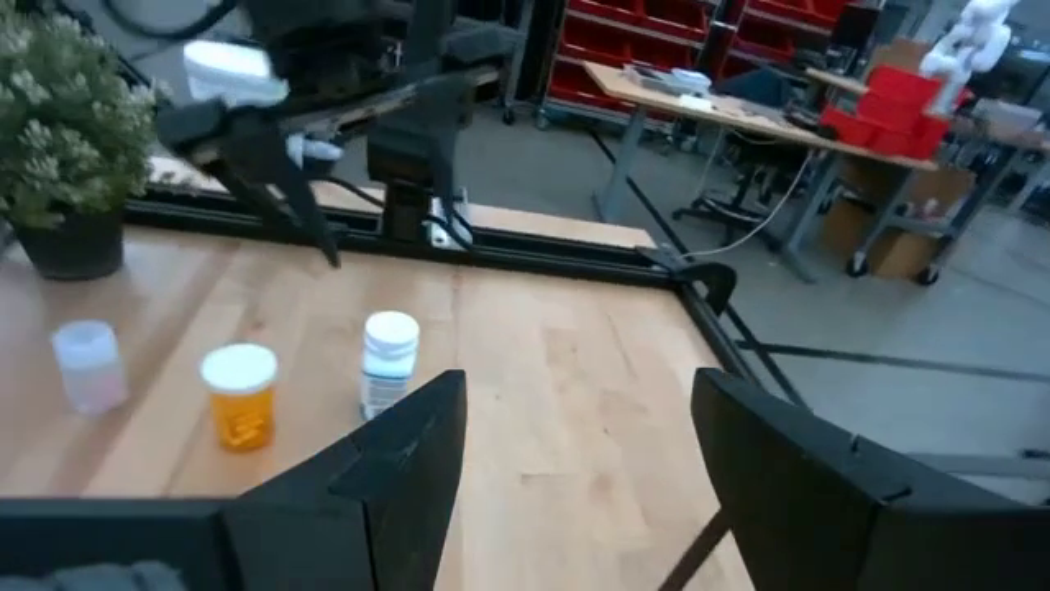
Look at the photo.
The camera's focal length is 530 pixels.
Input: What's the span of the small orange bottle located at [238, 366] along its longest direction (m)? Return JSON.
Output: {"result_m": 0.075}
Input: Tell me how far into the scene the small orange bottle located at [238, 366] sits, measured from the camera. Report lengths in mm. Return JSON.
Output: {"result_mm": 351}
